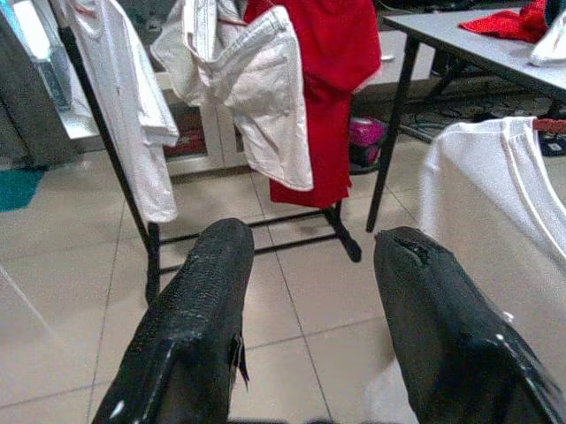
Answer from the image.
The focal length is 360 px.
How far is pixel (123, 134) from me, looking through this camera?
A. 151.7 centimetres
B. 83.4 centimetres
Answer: B.
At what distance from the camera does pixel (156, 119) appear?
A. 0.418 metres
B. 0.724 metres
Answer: B.
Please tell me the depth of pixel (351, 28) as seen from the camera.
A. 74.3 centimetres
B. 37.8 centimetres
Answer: A.
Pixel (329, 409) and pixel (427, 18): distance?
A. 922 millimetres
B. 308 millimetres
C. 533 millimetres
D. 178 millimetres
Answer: A.
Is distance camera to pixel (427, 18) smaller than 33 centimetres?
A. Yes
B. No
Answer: B.
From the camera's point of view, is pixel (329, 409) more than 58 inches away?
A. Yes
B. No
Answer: B.
